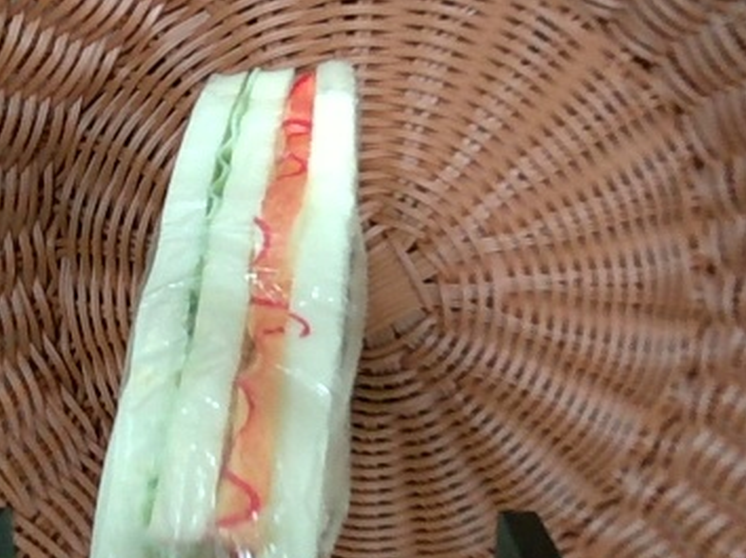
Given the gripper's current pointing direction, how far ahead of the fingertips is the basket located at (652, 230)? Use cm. about 10.5 cm
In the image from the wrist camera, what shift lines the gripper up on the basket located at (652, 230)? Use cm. 11.8 cm to the right; 4.6 cm up
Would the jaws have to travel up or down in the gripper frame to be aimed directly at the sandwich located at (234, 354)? up
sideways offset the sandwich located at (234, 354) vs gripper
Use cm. 0.8 cm to the left
